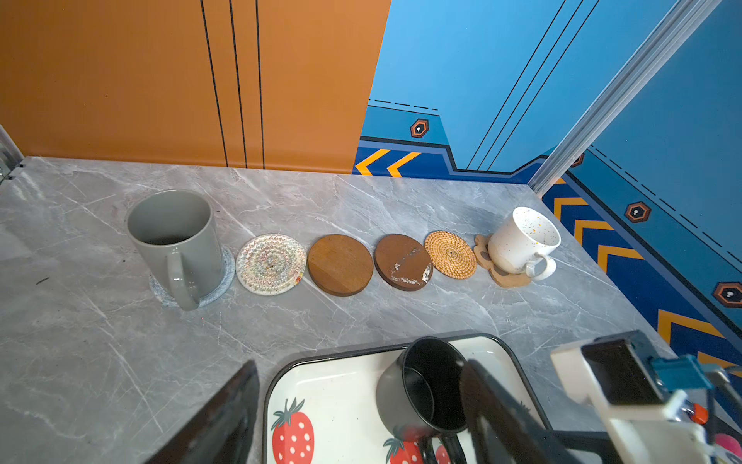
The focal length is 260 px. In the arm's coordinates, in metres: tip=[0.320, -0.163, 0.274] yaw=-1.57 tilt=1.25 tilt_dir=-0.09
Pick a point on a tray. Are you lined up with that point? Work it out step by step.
Tray: at (331, 384)
Spot straight below the gripper: (297, 459)
Offset right in the image ≈ 0.030 m
Offset up in the image ≈ 0.066 m
Image right, in the arm's axes = (cos(yaw), sin(yaw)) = (cos(-1.57), sin(-1.57)) = (0.001, -1.000)
Image up, in the arm's axes = (-sin(yaw), cos(yaw)) = (1.000, 0.001)
Move = offset right · image right + offset up · image up = 0.030 · (0.001, -1.000) + 0.066 · (1.000, 0.001) = (0.066, -0.030) m
New position = tip + move = (0.320, -0.163) + (0.066, -0.030) = (0.386, -0.193) m
Length of the move = √(0.066² + (-0.030)²) = 0.072 m
Lined up (within 0.02 m)? 0.072 ≥ 0.02, so no
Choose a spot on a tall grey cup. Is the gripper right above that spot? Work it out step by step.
Tall grey cup: at (171, 227)
Spot straight below the gripper: (297, 459)
Offset right in the image ≈ -0.192 m
Offset up in the image ≈ 0.200 m
Image right, in the arm's axes = (cos(yaw), sin(yaw)) = (cos(-1.57), sin(-1.57)) = (0.001, -1.000)
Image up, in the arm's axes = (-sin(yaw), cos(yaw)) = (1.000, 0.001)
Move = offset right · image right + offset up · image up = -0.192 · (0.001, -1.000) + 0.200 · (1.000, 0.001) = (0.200, 0.192) m
New position = tip + move = (0.320, -0.163) + (0.200, 0.192) = (0.520, 0.029) m
Length of the move = √(0.200² + 0.192²) = 0.277 m
Lined up (within 0.02 m)? 0.277 ≥ 0.02, so no
